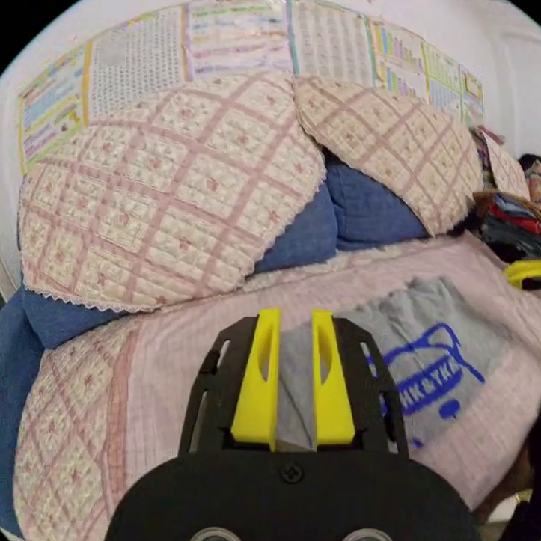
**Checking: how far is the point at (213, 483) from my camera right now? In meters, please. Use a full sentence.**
The camera is separated from the point at (213, 483) by 0.035 m.

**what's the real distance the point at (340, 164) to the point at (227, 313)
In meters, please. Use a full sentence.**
The straight-line distance between the point at (340, 164) and the point at (227, 313) is 0.590 m.

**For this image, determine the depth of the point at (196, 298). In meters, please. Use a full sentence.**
The point at (196, 298) is at a depth of 0.565 m.

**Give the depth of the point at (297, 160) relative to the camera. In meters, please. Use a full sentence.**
By my estimate, the point at (297, 160) is 0.584 m from the camera.

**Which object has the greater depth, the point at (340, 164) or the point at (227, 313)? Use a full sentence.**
Comparing how far the point at (340, 164) and the point at (227, 313) are from the camera, the farther is the point at (340, 164).

